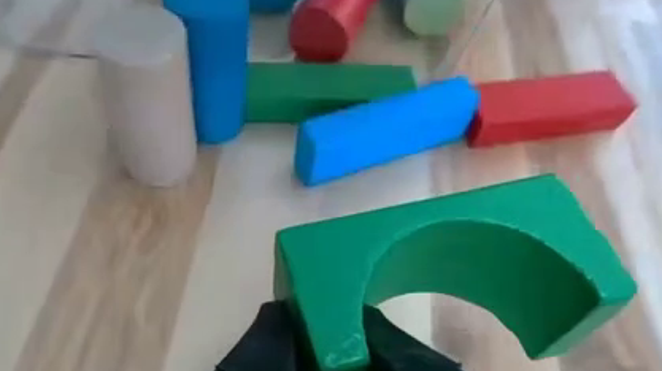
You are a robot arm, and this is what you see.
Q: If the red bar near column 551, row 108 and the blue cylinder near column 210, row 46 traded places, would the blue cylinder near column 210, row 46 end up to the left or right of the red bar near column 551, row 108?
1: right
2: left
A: 1
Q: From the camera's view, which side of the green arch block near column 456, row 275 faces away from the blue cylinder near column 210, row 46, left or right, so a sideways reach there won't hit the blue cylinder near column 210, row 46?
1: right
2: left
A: 1
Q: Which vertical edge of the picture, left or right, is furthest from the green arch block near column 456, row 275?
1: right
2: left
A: 2
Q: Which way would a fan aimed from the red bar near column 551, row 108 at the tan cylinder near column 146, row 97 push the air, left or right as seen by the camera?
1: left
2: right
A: 1
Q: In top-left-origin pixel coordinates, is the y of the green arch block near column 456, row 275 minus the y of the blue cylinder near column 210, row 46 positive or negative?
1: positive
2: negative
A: 1
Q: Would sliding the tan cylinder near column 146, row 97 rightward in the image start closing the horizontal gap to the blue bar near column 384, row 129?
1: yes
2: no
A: 1
